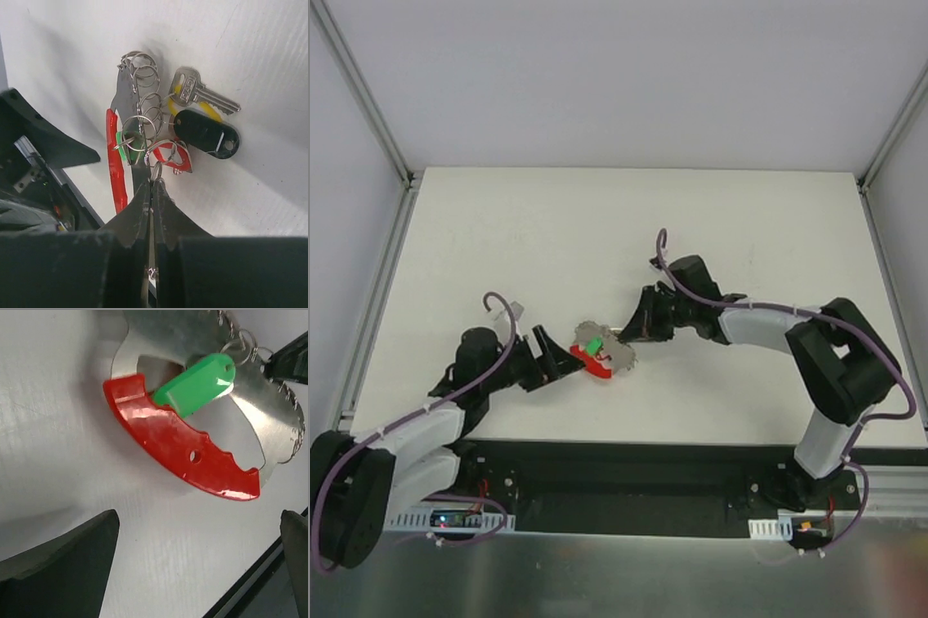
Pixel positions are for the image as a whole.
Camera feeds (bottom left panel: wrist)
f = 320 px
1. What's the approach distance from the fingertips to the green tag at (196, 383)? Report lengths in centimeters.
Roughly 5.7 cm.
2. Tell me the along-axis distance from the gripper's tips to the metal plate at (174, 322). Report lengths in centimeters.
Roughly 7.1 cm.
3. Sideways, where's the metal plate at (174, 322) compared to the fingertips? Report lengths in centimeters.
Left: 1.1 cm.
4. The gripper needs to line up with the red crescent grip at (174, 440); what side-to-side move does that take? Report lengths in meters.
Left: 0.012 m.
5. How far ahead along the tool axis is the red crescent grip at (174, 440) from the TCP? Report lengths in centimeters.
Roughly 3.4 cm.
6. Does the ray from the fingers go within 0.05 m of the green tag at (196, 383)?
Yes.
